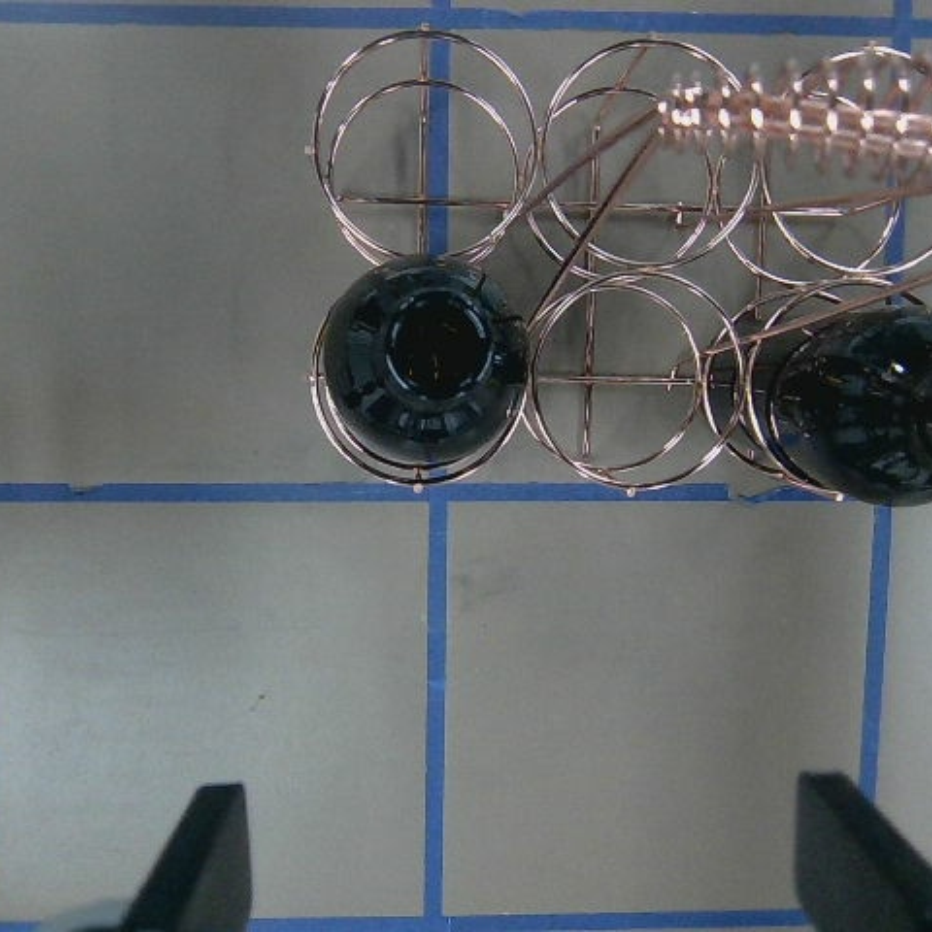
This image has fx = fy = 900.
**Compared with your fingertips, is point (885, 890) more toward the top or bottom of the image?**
Bottom.

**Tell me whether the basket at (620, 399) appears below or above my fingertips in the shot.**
Above.

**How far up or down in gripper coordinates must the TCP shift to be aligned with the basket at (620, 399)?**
2.3 in up.

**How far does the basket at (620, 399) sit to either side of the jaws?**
3.0 in to the right.

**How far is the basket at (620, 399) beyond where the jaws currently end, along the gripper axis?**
About 12.6 in.

